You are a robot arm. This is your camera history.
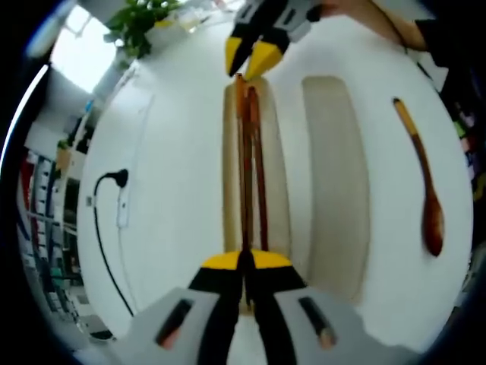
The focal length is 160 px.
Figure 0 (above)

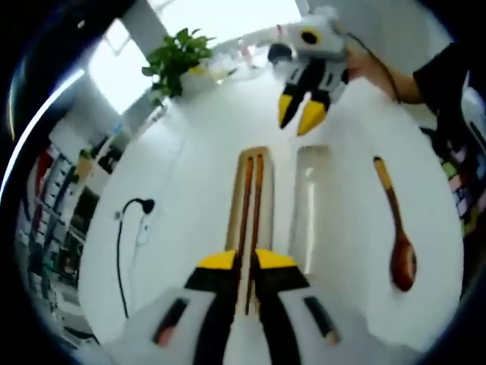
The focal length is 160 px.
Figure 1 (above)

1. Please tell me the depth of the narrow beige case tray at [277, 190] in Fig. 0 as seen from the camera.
14 centimeters or so.
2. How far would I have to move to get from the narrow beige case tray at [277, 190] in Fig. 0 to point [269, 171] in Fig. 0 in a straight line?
I get 2 centimeters.
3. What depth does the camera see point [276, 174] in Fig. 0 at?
It's about 14 centimeters away.
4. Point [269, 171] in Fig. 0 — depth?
It's roughly 14 centimeters from the lens.
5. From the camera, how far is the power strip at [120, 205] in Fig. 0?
I'd say 23 centimeters.
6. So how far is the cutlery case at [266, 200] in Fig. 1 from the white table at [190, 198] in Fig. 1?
They're about 15 centimeters apart.
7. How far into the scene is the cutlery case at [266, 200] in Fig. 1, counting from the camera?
About 21 centimeters.
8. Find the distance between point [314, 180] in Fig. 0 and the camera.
Depth: 13 centimeters.
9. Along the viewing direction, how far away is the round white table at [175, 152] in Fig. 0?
20 centimeters.
